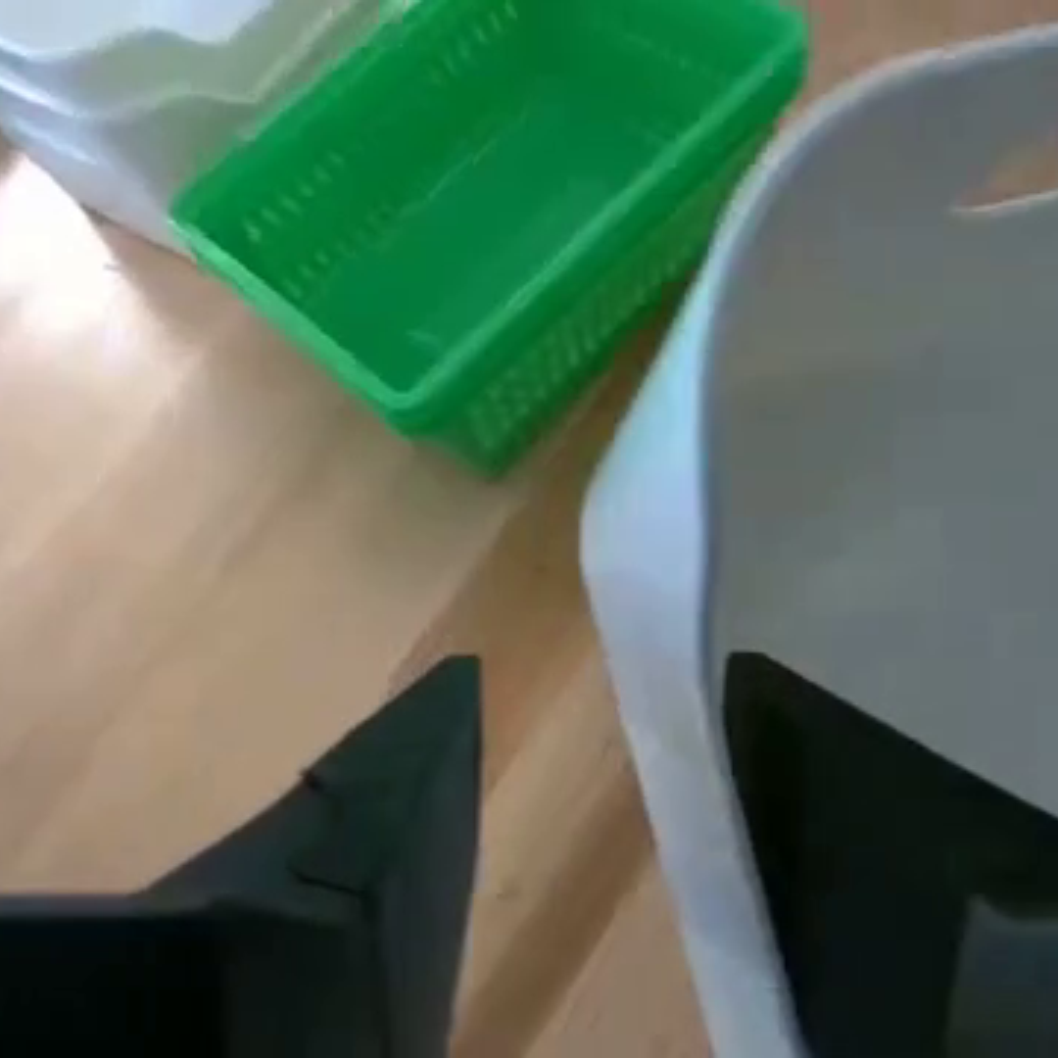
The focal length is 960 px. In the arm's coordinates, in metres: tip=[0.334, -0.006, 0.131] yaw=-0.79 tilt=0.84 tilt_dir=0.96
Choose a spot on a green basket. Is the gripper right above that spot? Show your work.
Green basket: at (456, 216)
Spot straight below the gripper: (688, 879)
Offset right in the picture ≈ -0.062 m
Offset up in the picture ≈ 0.226 m
Picture right, in the arm's axes = (cos(yaw), sin(yaw)) = (cos(-0.79), sin(-0.79)) = (0.704, -0.710)
Picture up, in the arm's axes = (-sin(yaw), cos(yaw)) = (0.710, 0.704)
Move = offset right × picture right + offset up × picture up = -0.062 × (0.704, -0.710) + 0.226 × (0.710, 0.704) = (0.117, 0.203) m
Goal = tip + move = (0.334, -0.006) + (0.117, 0.203) = (0.451, 0.197) m
Distance to move = √(0.117² + 0.203²) = 0.234 m
Lined up (within 0.02 m)? 0.234 ≥ 0.02, so no
